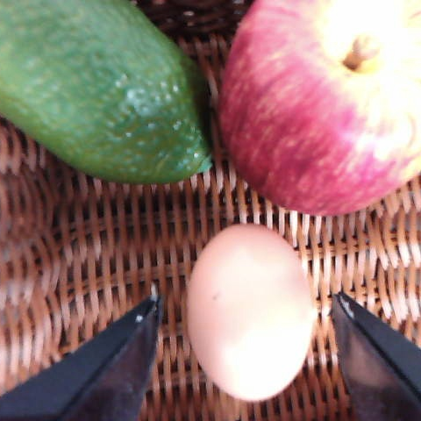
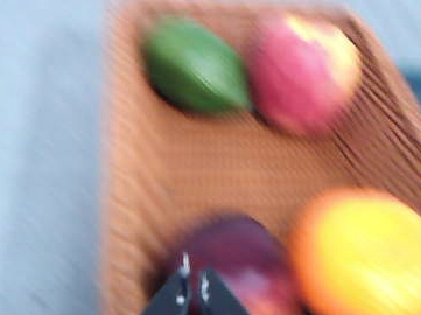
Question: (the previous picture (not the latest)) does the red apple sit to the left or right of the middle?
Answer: right

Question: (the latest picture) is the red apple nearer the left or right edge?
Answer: right

